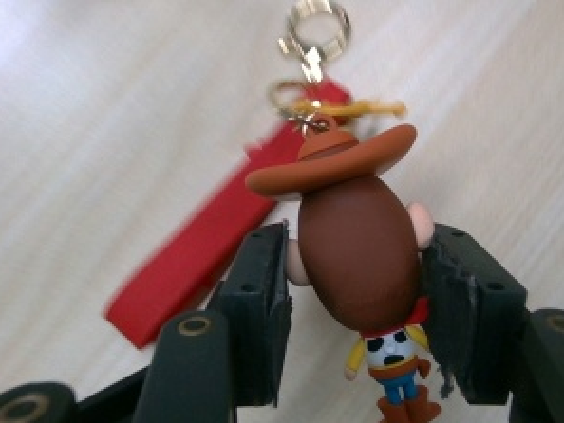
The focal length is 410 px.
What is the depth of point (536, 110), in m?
0.14
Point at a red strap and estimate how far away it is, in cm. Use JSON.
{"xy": [173, 281], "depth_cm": 12.3}
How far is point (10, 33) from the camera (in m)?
0.16
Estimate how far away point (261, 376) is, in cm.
7.4
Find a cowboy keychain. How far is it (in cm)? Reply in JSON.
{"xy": [331, 266], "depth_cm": 7.6}
